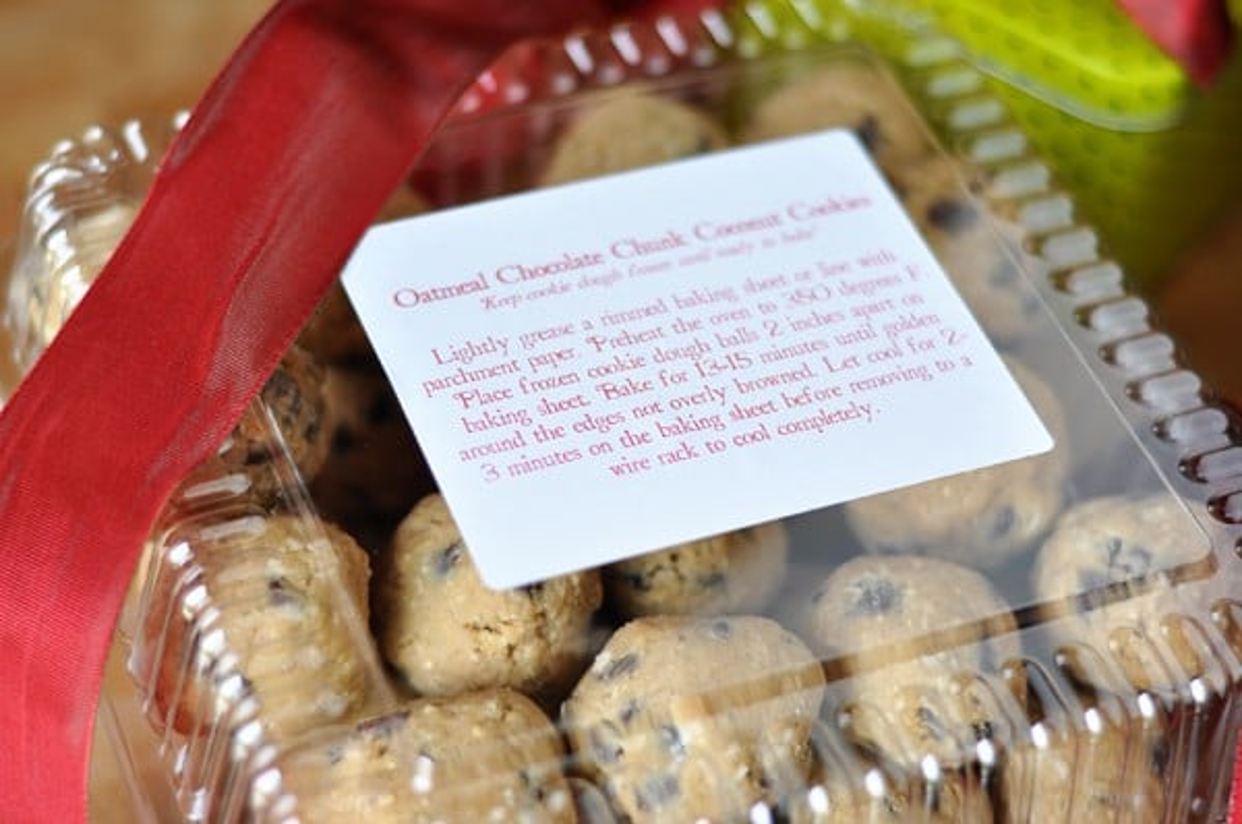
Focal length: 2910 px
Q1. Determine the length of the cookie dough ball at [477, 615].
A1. 3.9cm

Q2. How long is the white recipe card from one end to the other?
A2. 10.8cm

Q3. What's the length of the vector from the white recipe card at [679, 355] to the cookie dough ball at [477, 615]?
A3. 6.6cm

